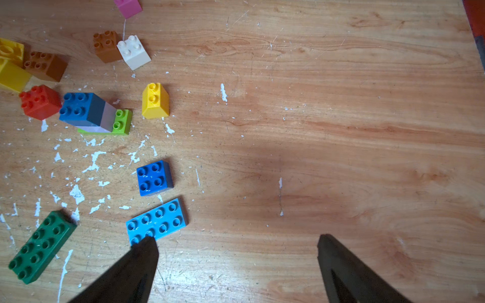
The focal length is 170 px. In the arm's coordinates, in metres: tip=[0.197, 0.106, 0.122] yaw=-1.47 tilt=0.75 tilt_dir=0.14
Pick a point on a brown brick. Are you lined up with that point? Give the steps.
Brown brick: pixel (46, 65)
Going straight down, the gripper lands at: (240, 221)
Gap right in the image ~ -0.277 m
Gap up in the image ~ 0.190 m
Image right, in the arm's axes = (cos(yaw), sin(yaw)) = (cos(-1.47), sin(-1.47)) = (0.101, -0.995)
Image up, in the arm's axes = (-sin(yaw), cos(yaw)) = (0.995, 0.101)
Move = gap right * image right + gap up * image up = -0.277 * (0.101, -0.995) + 0.190 * (0.995, 0.101) = (0.161, 0.295) m
New position = tip + move = (0.197, 0.106) + (0.161, 0.295) = (0.358, 0.401) m
Distance to move = sqrt(0.161**2 + 0.295**2) = 0.336 m
Lined up (within 0.02 m)? 0.336 >= 0.02, so no
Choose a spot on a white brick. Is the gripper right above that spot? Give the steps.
White brick: pixel (134, 52)
Going straight down, the gripper lands at: (240, 221)
Gap right in the image ~ -0.153 m
Gap up in the image ~ 0.208 m
Image right, in the arm's axes = (cos(yaw), sin(yaw)) = (cos(-1.47), sin(-1.47)) = (0.101, -0.995)
Image up, in the arm's axes = (-sin(yaw), cos(yaw)) = (0.995, 0.101)
Move = gap right * image right + gap up * image up = -0.153 * (0.101, -0.995) + 0.208 * (0.995, 0.101) = (0.192, 0.173) m
New position = tip + move = (0.197, 0.106) + (0.192, 0.173) = (0.389, 0.279) m
Distance to move = sqrt(0.192**2 + 0.173**2) = 0.258 m
Lined up (within 0.02 m)? 0.258 >= 0.02, so no
